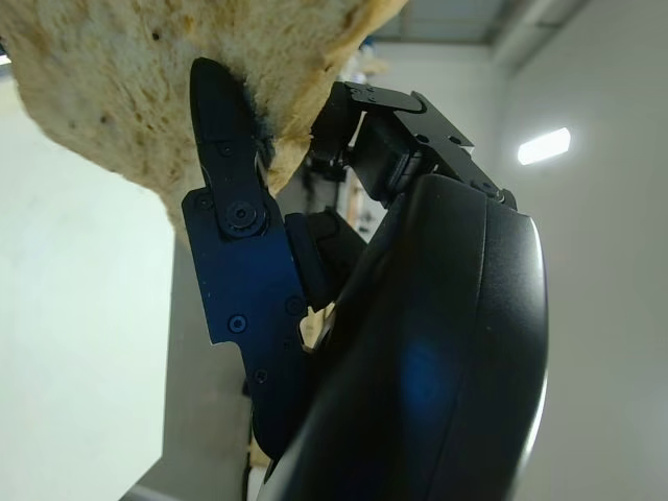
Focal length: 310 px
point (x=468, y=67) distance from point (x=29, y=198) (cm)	477.6
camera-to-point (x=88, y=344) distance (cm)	45.7
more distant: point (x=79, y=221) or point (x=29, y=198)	point (x=79, y=221)
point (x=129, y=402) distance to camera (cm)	55.5
